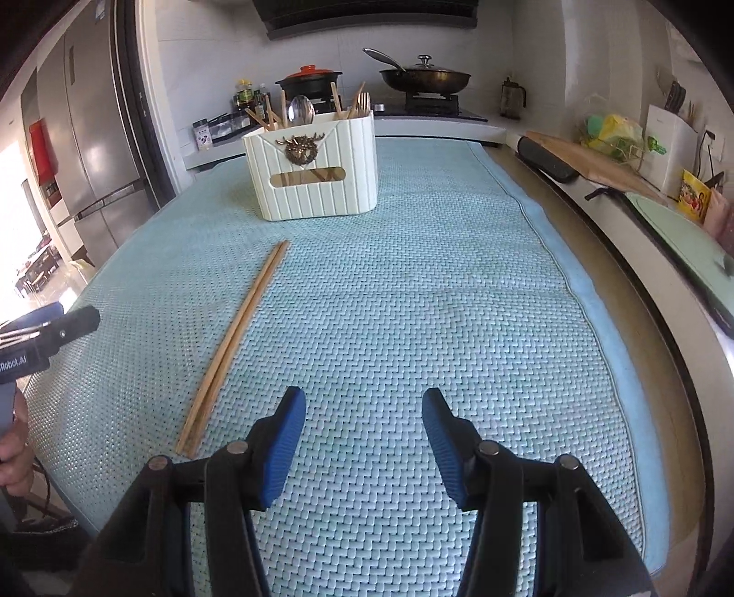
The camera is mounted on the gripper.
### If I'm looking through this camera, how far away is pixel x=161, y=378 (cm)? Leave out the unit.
19.1

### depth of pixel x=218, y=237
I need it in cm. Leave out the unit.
35.2

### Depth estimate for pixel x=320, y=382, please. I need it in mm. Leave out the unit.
184

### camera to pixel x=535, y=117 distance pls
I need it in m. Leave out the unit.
0.703

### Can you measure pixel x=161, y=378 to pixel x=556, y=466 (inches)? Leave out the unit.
10.4

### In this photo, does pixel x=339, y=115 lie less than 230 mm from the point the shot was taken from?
No

